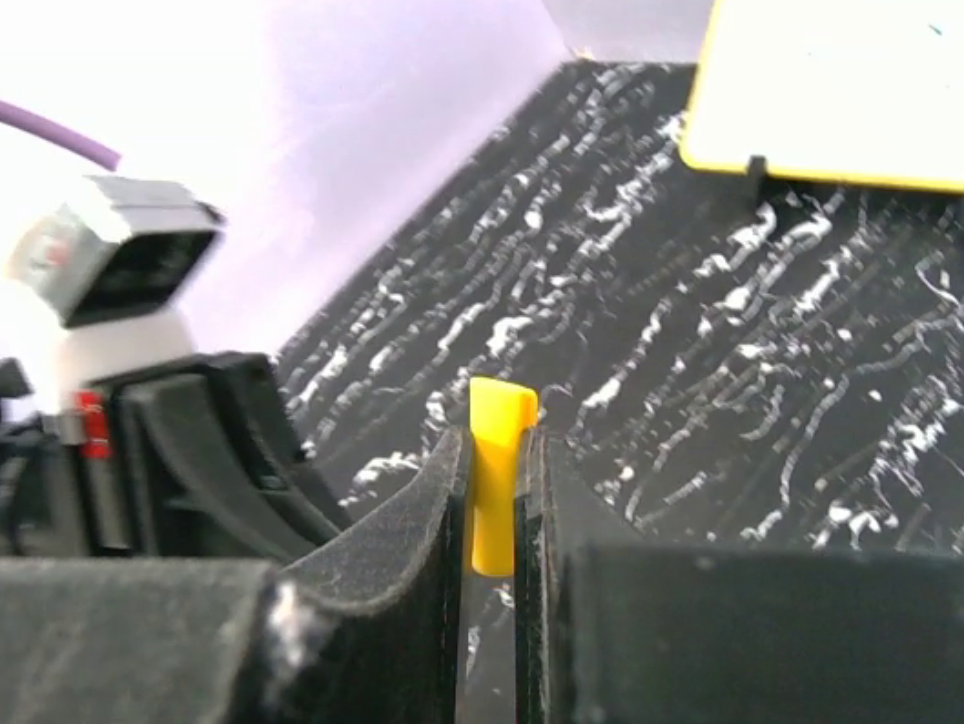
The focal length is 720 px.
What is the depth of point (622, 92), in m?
0.738
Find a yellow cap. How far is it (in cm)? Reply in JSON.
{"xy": [502, 407], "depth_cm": 14.3}
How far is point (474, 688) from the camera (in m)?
0.391
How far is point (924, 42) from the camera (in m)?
0.441
